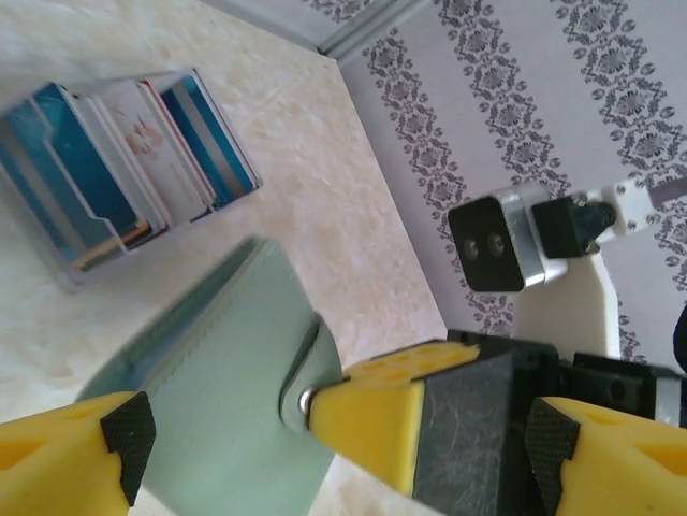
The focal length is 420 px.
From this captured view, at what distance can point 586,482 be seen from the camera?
73mm

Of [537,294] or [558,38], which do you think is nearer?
[537,294]

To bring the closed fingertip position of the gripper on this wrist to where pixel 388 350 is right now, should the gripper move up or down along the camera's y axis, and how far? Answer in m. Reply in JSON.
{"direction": "down", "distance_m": 0.074}

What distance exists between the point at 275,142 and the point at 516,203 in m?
0.36

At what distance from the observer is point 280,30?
0.61m

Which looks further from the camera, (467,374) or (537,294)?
(537,294)

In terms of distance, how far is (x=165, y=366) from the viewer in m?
0.11

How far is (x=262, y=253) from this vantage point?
0.437 feet

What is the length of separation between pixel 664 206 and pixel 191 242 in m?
0.58

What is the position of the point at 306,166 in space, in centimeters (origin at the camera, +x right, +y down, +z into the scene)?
(-3.6, -11.6, 51.3)

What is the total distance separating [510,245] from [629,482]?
111 millimetres

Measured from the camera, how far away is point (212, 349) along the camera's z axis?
0.12 metres

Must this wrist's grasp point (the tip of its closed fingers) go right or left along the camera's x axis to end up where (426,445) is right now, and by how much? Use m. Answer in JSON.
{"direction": "right", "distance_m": 0.027}

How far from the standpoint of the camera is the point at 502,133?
62.5 cm

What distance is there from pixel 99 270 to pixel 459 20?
616 millimetres

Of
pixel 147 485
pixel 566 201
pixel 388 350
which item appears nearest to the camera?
pixel 147 485

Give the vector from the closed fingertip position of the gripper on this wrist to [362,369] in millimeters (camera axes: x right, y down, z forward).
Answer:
(9, 7, 70)

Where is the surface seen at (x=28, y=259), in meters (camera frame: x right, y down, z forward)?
(-0.175, -0.001, 0.238)

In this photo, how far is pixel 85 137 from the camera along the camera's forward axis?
22.9 cm

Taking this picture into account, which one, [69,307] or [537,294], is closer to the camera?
[537,294]

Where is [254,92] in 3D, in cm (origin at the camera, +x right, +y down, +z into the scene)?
(-9.3, -19.1, 47.8)

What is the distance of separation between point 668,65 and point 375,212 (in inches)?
15.97

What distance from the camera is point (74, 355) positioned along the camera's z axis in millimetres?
240

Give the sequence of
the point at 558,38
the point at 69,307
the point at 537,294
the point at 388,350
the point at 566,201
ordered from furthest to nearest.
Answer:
the point at 558,38 → the point at 388,350 → the point at 69,307 → the point at 537,294 → the point at 566,201

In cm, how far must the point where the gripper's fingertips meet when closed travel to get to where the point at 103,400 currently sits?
4.9

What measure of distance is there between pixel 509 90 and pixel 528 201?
1.754ft

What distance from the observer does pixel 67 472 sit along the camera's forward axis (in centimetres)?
6.6
